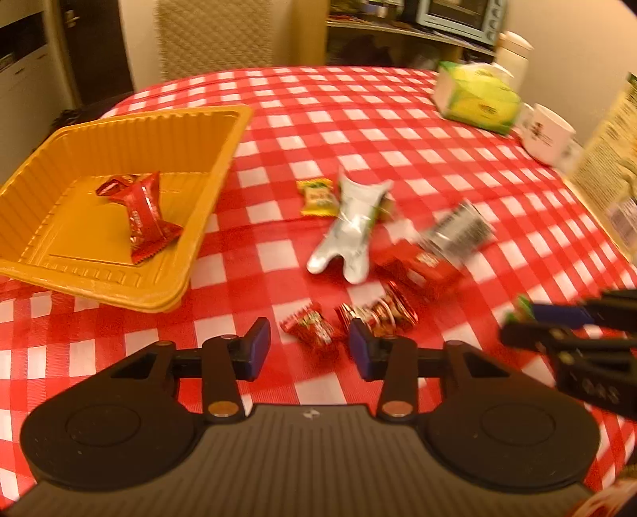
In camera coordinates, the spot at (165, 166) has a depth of 28 cm.
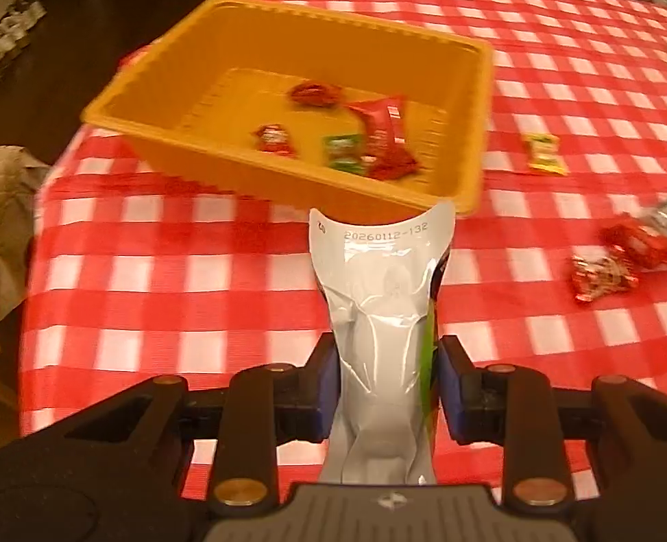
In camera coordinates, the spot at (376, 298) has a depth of 15 cm.
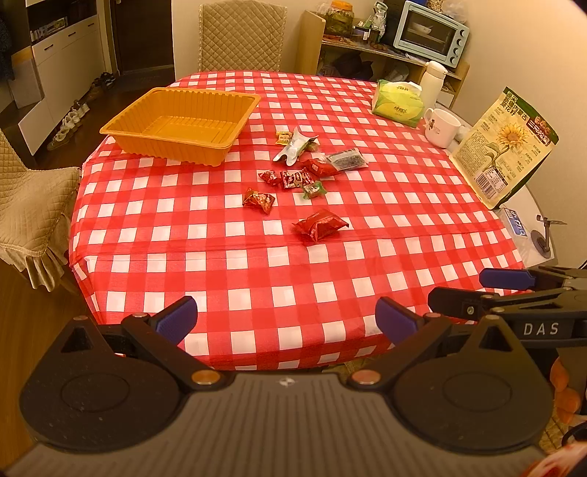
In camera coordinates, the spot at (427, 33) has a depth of 104 cm.
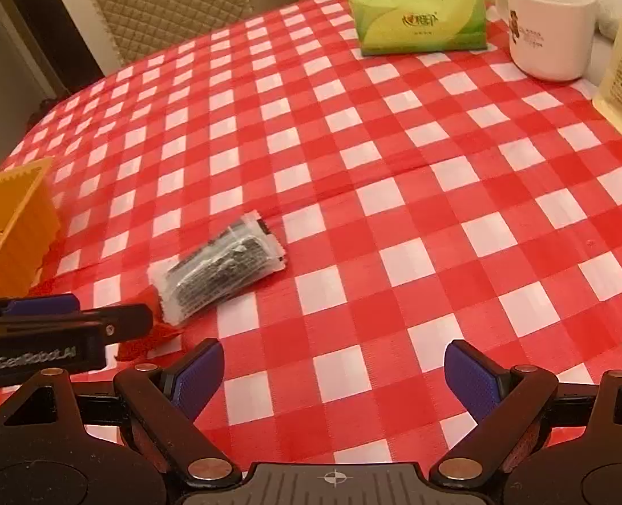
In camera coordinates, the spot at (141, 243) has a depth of 33 cm.
